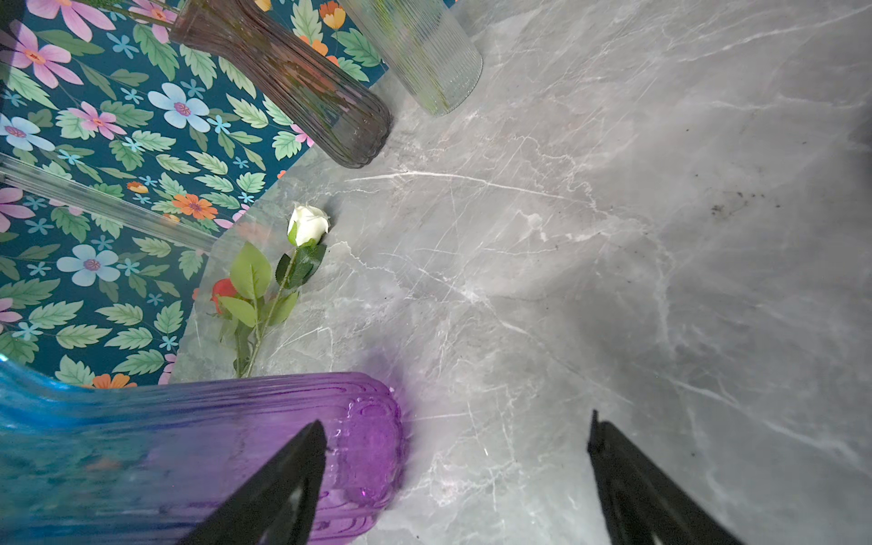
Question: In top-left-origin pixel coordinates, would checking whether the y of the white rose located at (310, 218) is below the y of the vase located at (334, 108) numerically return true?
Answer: No

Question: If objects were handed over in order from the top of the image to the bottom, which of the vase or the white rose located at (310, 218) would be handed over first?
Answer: The vase

